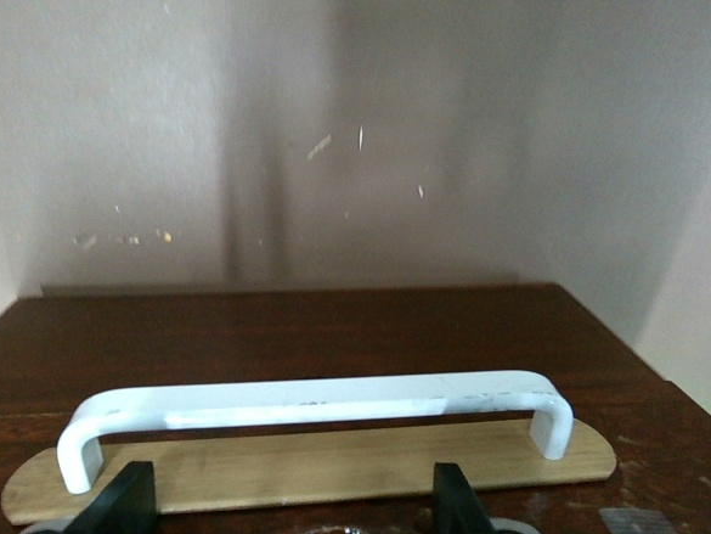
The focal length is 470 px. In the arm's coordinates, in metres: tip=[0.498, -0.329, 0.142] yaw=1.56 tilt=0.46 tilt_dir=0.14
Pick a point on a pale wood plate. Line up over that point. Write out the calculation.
Pale wood plate: pixel (298, 468)
Where the gripper would land: (296, 475)
Offset right in the image ≈ 0.001 m
Offset up in the image ≈ 0.002 m
Image right, in the arm's axes = (cos(yaw), sin(yaw)) = (cos(1.56), sin(1.56)) = (0.011, 1.000)
Image up, in the arm's axes = (-sin(yaw), cos(yaw)) = (-1.000, 0.011)
Move = offset right · image right + offset up · image up = 0.001 · (0.011, 1.000) + 0.002 · (-1.000, 0.011) = (-0.002, 0.001) m
Goal = tip + move = (0.498, -0.329) + (-0.002, 0.001) = (0.496, -0.328) m
Length of the move = √((-0.002)² + 0.001²) = 0.002 m
Lined up to begin with (within 0.02 m)? 0.002 < 0.02, so yes
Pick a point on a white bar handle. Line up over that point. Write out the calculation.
White bar handle: pixel (323, 398)
Where the gripper would land: (296, 475)
Offset right in the image ≈ 0.012 m
Offset up in the image ≈ 0.032 m
Image right, in the arm's axes = (cos(yaw), sin(yaw)) = (cos(1.56), sin(1.56)) = (0.011, 1.000)
Image up, in the arm's axes = (-sin(yaw), cos(yaw)) = (-1.000, 0.011)
Move = offset right · image right + offset up · image up = 0.012 · (0.011, 1.000) + 0.032 · (-1.000, 0.011) = (-0.032, 0.012) m
Goal = tip + move = (0.498, -0.329) + (-0.032, 0.012) = (0.466, -0.317) m
Length of the move = √((-0.032)² + 0.012²) = 0.034 m
Lined up to begin with (within 0.02 m)? 0.034 ≥ 0.02, so no
